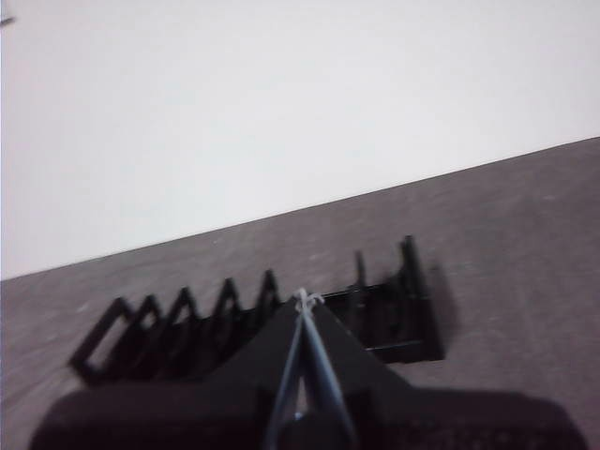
Query: Is pixel [163, 67] less than 70 inches away from where the picture was taken?
Result: Yep
Query: Measure pixel [432, 294] to pixel [369, 135], straight line.
Result: About 13.7 inches apart.
Query: Depth to pixel [369, 135], please.
Result: Maybe 29.7 inches.
Query: Nearer to camera: pixel [187, 277], or pixel [432, 294]?
Result: Pixel [432, 294], it seems.
Query: Straight-line distance, pixel [92, 34] to pixel [312, 136]?
Result: That's roughly 15.8 inches.
